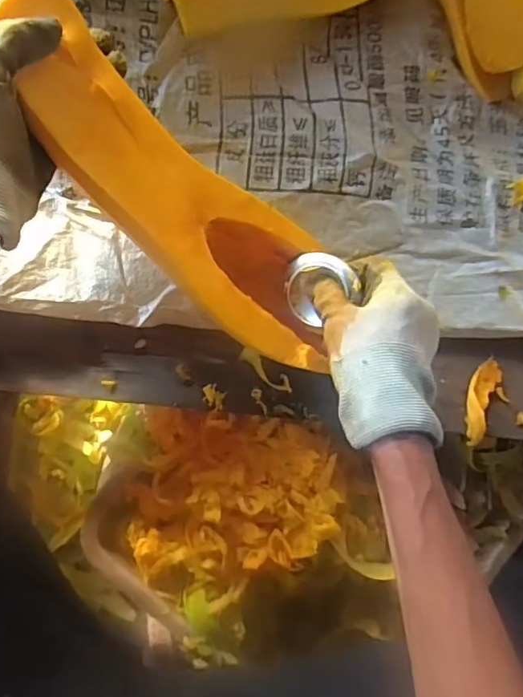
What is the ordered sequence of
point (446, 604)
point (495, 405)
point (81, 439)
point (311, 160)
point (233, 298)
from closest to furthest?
point (446, 604) → point (233, 298) → point (311, 160) → point (495, 405) → point (81, 439)

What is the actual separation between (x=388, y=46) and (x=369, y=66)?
0.088 ft

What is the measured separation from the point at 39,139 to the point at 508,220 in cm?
41.1

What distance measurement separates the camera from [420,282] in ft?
1.62

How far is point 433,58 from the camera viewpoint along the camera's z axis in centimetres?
48.0

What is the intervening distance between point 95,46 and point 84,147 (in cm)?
6.3

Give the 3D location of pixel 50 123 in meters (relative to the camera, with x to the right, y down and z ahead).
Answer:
(-0.128, -0.137, 0.307)

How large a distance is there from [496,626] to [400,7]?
1.568 ft

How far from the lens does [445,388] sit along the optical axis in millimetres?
509

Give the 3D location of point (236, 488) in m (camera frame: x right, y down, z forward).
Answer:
(-0.025, 0.121, 0.508)

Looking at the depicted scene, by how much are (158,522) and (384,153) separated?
15.74 inches

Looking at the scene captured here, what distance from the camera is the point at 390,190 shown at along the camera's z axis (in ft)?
1.58

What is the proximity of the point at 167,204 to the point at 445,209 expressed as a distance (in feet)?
0.89

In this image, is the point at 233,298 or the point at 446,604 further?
the point at 233,298

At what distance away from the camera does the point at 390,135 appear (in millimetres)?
475

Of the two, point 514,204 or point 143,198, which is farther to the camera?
point 514,204

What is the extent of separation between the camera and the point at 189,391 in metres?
0.46

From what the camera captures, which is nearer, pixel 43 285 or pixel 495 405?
pixel 43 285

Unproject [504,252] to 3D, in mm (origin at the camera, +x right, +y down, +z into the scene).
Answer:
(220, -92, 509)

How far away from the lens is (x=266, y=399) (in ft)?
1.55

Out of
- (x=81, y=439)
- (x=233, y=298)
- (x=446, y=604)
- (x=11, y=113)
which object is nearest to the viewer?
(x=11, y=113)

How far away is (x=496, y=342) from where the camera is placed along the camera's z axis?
512 mm

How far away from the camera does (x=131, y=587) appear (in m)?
0.51
